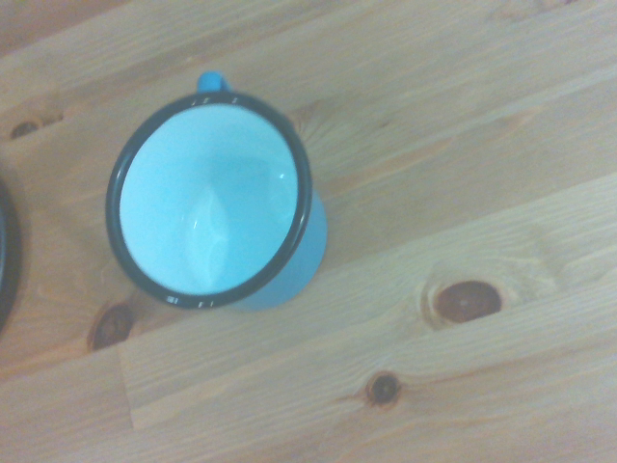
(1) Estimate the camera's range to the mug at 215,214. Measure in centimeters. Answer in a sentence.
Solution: The mug at 215,214 is at a depth of 32 centimeters.
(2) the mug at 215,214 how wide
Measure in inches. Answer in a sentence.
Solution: To fit around the mug at 215,214, the fingers should spread 4 inches.
